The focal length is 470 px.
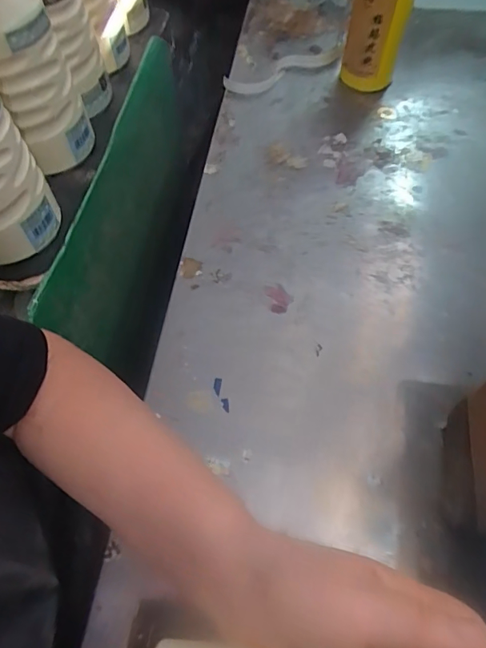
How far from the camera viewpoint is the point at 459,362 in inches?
19.34

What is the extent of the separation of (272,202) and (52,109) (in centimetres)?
27.6

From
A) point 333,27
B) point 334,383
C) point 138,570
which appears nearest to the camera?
point 138,570

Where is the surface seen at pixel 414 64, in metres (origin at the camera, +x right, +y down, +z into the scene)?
(0.262, -0.397, 0.754)

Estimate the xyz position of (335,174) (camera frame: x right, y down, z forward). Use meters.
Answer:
(0.123, -0.200, 0.647)

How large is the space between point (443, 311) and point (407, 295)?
0.044 m

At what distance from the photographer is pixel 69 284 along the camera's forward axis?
22.20 inches

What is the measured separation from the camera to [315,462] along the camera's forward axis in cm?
42.9

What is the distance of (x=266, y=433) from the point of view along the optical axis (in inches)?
17.44

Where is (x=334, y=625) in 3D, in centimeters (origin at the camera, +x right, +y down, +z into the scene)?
(4.3, 14.1, 21.3)

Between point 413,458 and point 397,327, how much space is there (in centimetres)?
14.8

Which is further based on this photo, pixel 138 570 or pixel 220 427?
pixel 220 427

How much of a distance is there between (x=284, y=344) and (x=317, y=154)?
0.304 m

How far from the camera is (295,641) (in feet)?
0.721

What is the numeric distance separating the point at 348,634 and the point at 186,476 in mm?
114

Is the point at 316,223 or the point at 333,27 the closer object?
the point at 316,223

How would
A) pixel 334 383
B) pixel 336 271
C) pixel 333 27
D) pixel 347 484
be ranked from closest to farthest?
pixel 347 484, pixel 334 383, pixel 336 271, pixel 333 27

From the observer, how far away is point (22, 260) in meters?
0.525

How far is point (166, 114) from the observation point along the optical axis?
915 mm

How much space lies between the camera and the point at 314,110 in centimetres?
70.5

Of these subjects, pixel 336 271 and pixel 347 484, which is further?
pixel 336 271

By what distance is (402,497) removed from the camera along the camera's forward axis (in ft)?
1.366
